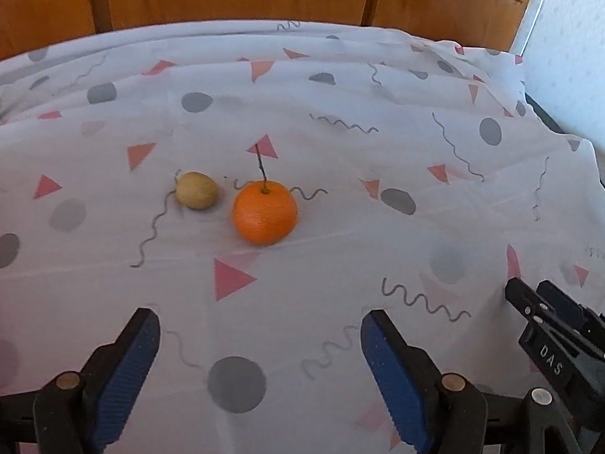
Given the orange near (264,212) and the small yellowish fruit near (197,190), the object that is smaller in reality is the small yellowish fruit.
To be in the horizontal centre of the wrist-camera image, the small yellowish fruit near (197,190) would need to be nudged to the right.
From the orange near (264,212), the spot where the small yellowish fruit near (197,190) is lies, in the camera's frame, 44 millimetres left, 15 millimetres up and 21 millimetres forward.
